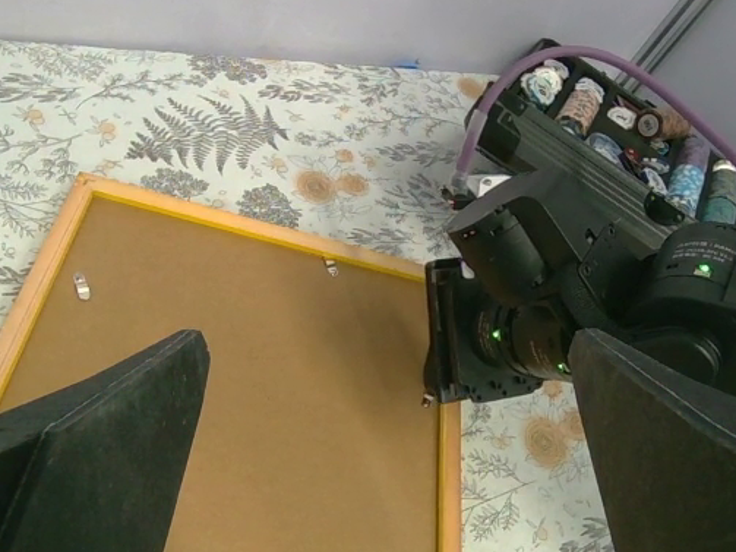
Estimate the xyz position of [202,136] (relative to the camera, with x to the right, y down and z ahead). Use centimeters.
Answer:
(-15.5, -13.1, 59.8)

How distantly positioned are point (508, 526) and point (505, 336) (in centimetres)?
19.4

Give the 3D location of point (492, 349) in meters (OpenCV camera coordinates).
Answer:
(0.078, 0.046, 0.393)

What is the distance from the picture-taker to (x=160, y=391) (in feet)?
0.397

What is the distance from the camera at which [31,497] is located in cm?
8.0

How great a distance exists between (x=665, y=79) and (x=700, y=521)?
3.070 ft

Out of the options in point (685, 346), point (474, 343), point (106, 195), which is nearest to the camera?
point (685, 346)

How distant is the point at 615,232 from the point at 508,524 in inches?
10.62

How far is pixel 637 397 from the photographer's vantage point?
0.352 ft

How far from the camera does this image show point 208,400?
46.1cm

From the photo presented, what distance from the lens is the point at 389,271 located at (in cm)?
57.7

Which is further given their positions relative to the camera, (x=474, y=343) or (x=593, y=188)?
(x=593, y=188)

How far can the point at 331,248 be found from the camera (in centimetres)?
56.7

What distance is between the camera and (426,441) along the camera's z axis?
19.58 inches

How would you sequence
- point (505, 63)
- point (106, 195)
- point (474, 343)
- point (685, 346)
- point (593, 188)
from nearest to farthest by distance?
point (685, 346) < point (474, 343) < point (593, 188) < point (106, 195) < point (505, 63)

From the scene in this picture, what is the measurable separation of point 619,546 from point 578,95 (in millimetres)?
709

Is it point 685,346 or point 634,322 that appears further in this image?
point 634,322

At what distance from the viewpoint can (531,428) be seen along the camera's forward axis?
54.1cm

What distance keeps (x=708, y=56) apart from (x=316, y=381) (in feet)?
2.329

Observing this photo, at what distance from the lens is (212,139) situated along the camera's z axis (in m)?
0.601

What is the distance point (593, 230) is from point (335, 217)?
320 millimetres

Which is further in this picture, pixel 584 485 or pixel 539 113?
pixel 584 485

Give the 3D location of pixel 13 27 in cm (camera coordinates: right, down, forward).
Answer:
(-32.1, -22.6, 57.8)
